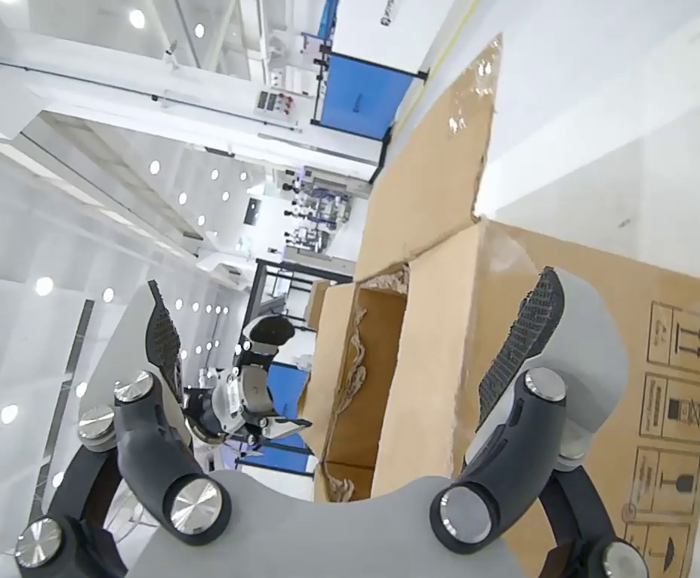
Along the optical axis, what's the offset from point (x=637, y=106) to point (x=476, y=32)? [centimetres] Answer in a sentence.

The front-to-back separation from point (x=637, y=106) back to point (x=476, y=32) is 215 centimetres.

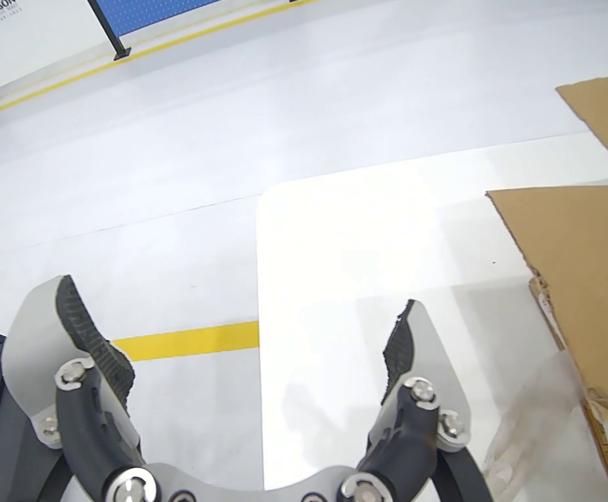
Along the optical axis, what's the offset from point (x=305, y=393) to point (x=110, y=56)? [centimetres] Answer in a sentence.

The front-to-back separation from point (x=305, y=393) back to point (x=110, y=56) is 203 centimetres.

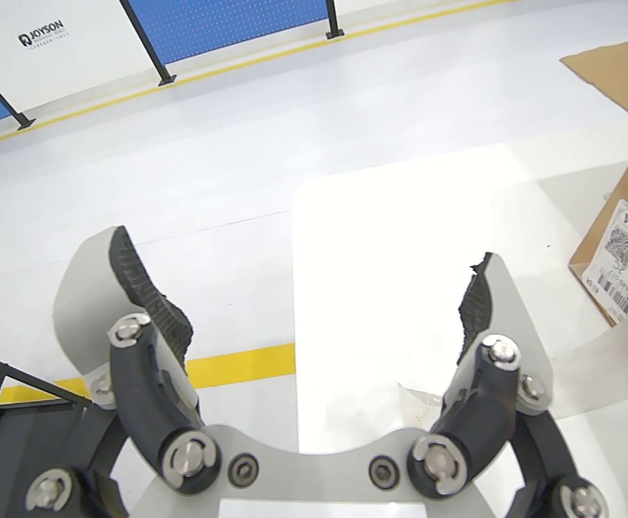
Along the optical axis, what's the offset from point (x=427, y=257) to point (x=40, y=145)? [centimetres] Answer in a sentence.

The front-to-back separation from point (x=427, y=257) back to point (x=40, y=145) is 194 centimetres.

